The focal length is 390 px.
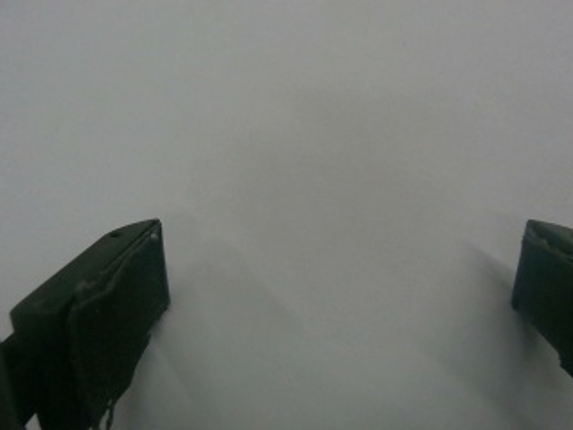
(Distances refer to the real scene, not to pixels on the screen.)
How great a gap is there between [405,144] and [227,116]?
2.49 inches

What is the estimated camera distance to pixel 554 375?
0.334 ft

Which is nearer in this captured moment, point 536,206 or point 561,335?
point 561,335

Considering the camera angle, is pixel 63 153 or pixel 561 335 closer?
pixel 561 335

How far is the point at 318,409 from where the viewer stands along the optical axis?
0.101 meters

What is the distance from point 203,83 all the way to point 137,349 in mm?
101

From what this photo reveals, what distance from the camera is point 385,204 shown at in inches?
4.88

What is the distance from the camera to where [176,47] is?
15.5cm

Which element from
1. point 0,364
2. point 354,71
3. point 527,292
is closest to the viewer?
point 0,364

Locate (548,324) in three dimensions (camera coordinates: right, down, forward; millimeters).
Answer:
(52, 22, 74)

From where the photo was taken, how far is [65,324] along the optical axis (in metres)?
0.060

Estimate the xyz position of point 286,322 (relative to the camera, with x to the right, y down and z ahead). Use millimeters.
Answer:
(0, 31, 111)

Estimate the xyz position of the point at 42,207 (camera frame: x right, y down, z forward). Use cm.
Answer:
(-7.8, -0.2, 12.9)

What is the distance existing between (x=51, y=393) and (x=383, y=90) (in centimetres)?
12.9

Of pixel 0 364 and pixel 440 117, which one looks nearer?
pixel 0 364

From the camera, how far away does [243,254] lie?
0.120m

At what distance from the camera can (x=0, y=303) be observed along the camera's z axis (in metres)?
0.116

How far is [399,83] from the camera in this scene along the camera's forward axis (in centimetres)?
14.2

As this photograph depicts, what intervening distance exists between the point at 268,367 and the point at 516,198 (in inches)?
3.65

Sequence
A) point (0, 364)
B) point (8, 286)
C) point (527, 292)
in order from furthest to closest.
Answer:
1. point (8, 286)
2. point (527, 292)
3. point (0, 364)

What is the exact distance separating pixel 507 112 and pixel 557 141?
0.063 feet

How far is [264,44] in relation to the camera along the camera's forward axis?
0.503 feet

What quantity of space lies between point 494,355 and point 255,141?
99 millimetres
